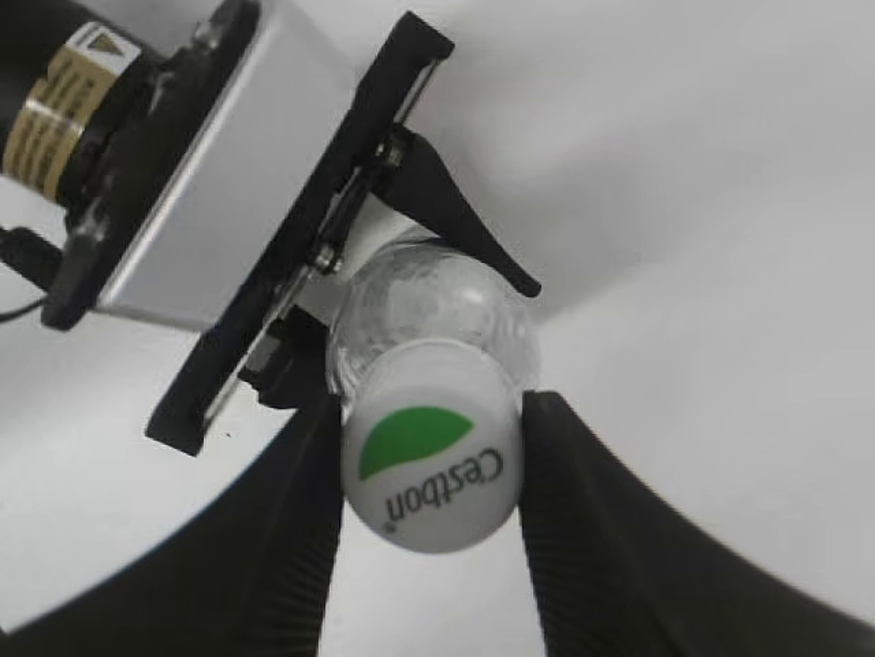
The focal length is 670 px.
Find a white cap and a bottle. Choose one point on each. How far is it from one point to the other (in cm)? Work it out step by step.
White cap: pixel (432, 437), depth ≈ 10.7 cm
Bottle: pixel (432, 345), depth ≈ 11.9 cm
Offset across the image ≈ 1.4 cm
Depth offset = 11.9 - 10.7 = 1.2 cm
Total distance = √(offset across the image² + depth offset²) = √(1.4² + 1.2²) = 1.8 cm
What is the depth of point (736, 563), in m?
0.070
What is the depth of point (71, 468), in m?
0.287
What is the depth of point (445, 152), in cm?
27.8
